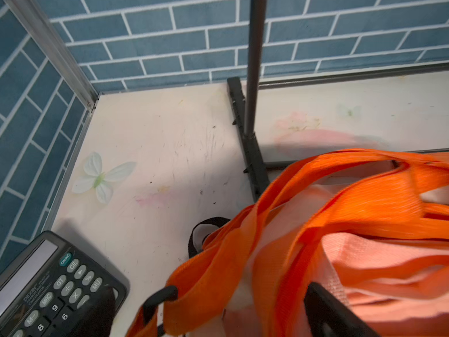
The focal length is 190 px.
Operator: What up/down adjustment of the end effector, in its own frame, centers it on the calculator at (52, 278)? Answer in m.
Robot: down 0.133 meters
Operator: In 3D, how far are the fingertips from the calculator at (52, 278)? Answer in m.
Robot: 0.263 meters
